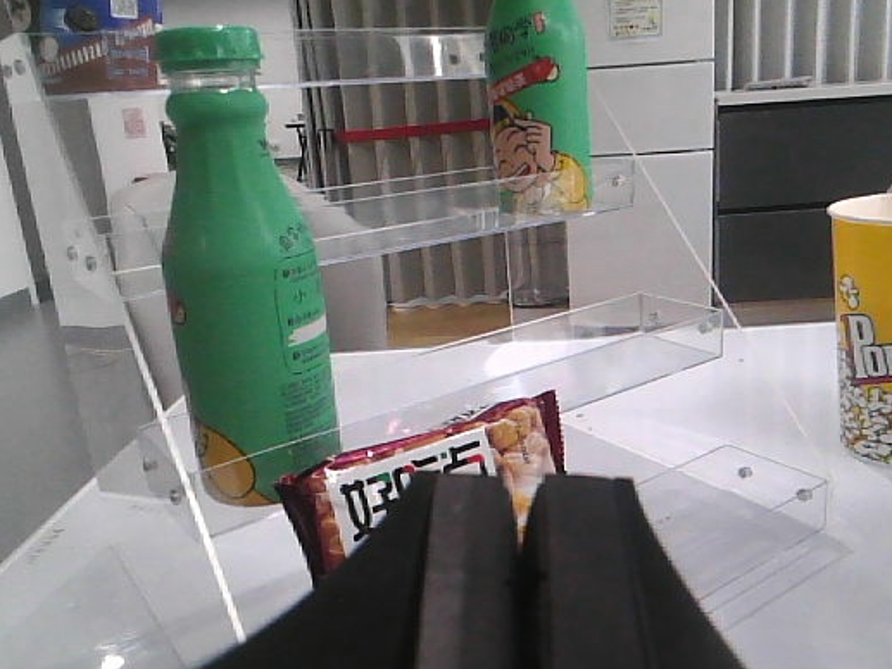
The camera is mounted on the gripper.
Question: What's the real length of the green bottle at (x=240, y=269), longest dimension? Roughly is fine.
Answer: I'd guess 19 cm.

